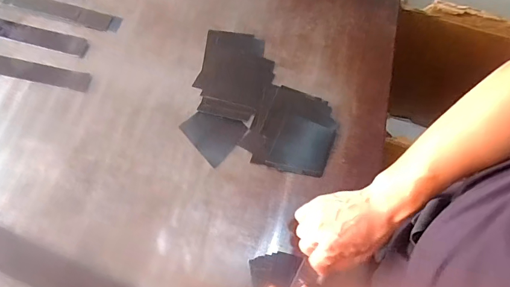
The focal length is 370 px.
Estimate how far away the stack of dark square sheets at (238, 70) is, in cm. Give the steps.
Edges: (247, 34), (223, 117)
Physical span: about 15.9 cm
Apparent span = sqrt((247 - 223)^2 + (117 - 34)^2) = 86 px
Distance = focal length * physical span / apparent span = 370 * 15.9 / 86 = 68.4 cm
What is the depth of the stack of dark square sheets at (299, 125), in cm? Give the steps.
Edges: (308, 94), (282, 171)
Physical span: about 13.9 cm
Apparent span = sqrt((308 - 282)^2 + (171 - 94)^2) = 81 px
Distance = focal length * physical span / apparent span = 370 * 13.9 / 81 = 63.5 cm
